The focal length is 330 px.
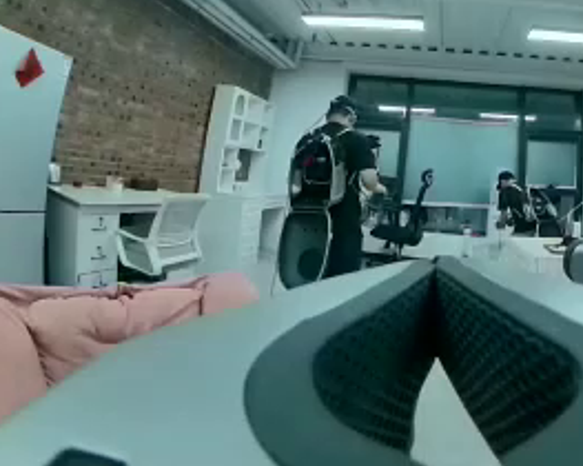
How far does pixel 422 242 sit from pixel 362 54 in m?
2.61

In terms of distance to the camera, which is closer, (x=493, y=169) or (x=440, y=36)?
(x=440, y=36)

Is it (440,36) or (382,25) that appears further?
(440,36)

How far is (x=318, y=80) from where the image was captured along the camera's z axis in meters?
4.29

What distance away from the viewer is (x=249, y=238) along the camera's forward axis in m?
3.78

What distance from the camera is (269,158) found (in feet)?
15.04

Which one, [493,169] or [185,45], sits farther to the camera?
[493,169]

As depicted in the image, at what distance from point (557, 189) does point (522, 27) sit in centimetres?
225.6

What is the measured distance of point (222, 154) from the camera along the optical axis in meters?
3.71

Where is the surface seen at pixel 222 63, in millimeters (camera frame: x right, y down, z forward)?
(-886, -1825, 3648)

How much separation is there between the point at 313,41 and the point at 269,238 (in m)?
2.64

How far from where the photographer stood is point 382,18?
7.833ft

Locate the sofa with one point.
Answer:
(80,322)

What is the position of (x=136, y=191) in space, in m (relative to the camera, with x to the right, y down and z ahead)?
(-1.253, -0.263, 2.852)

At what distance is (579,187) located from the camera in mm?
3298

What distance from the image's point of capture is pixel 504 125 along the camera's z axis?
358.6 cm

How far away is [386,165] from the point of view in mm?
4231

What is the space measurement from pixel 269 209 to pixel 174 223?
1843mm
